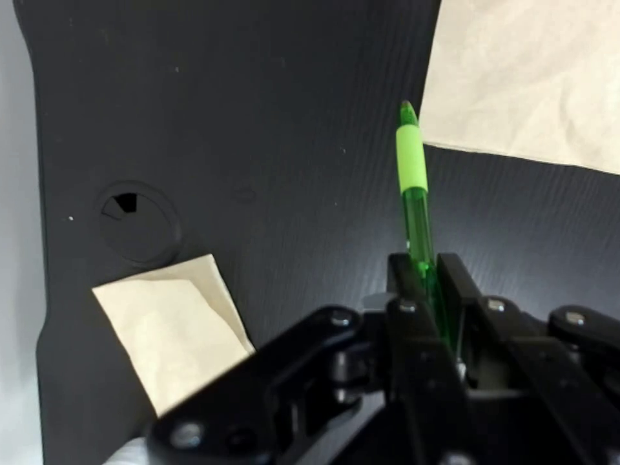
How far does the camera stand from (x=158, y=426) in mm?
87

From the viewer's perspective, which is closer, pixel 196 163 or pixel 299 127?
pixel 299 127

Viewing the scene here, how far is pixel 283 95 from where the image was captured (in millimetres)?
305

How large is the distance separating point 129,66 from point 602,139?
301 millimetres

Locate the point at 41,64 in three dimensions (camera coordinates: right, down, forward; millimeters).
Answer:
(-180, -113, 330)

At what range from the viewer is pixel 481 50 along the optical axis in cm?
27.0

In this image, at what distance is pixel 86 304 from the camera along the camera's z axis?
40.1 centimetres

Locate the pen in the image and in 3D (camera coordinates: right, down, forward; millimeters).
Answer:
(411, 158), at (40, -29, 183)

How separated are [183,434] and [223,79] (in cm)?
26.4

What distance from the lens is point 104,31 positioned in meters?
0.313

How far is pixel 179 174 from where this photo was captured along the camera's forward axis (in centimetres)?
34.0

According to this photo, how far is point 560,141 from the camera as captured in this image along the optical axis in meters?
0.279

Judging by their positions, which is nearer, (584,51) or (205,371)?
(584,51)

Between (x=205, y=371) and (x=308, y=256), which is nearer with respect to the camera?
(x=308, y=256)

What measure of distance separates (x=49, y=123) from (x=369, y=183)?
23.0 centimetres

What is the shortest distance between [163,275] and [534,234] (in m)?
0.269

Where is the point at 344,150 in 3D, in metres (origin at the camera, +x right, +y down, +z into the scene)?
(0.023, -0.053, 0.309)

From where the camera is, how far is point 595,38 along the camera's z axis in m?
0.257
